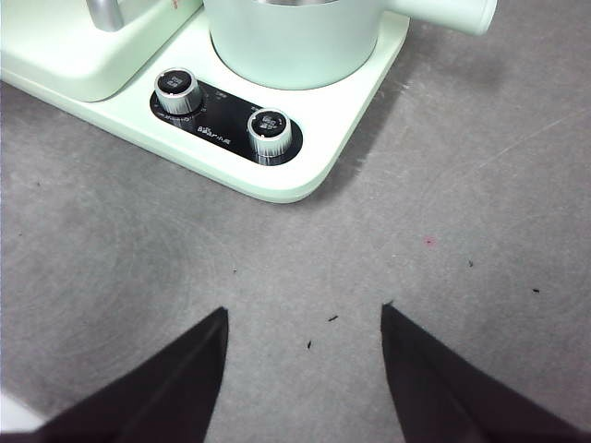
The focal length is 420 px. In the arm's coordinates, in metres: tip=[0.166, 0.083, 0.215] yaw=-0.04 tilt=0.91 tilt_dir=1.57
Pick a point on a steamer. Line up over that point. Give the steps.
Steamer: at (291, 38)
Where the gripper would land: (314, 407)
Error right in the picture ≈ -0.013 m
Error up in the picture ≈ 0.238 m
Picture right, in the arm's axes = (cos(yaw), sin(yaw)) = (cos(-0.04), sin(-0.04)) = (0.999, -0.040)
Picture up, in the arm's axes = (-sin(yaw), cos(yaw)) = (0.040, 0.999)
Move = error right × picture right + error up × picture up = -0.013 × (0.999, -0.040) + 0.238 × (0.040, 0.999) = (-0.003, 0.238) m
Goal = tip + move = (0.166, 0.083) + (-0.003, 0.238) = (0.163, 0.321) m
Length of the move = √((-0.003)² + 0.238²) = 0.238 m
Lined up before moving (within 0.02 m)? 0.238 ≥ 0.02, so no
